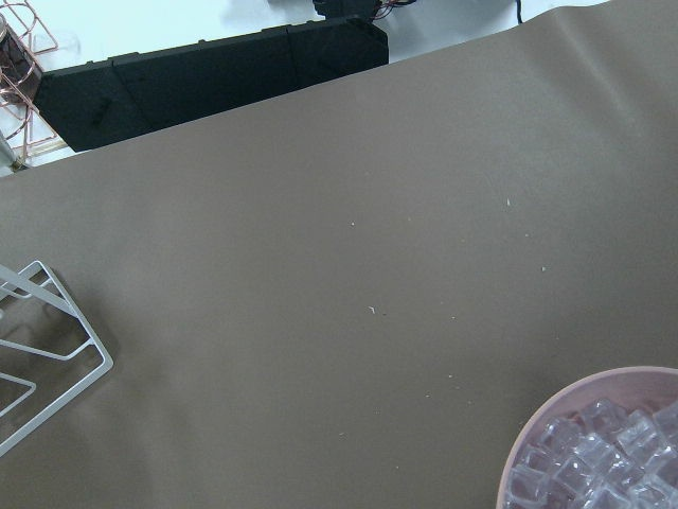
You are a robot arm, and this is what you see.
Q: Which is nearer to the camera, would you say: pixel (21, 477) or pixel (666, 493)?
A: pixel (666, 493)
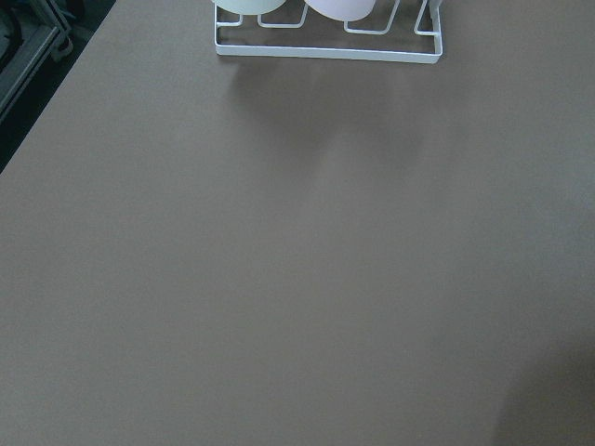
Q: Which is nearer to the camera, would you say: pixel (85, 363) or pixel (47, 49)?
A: pixel (85, 363)
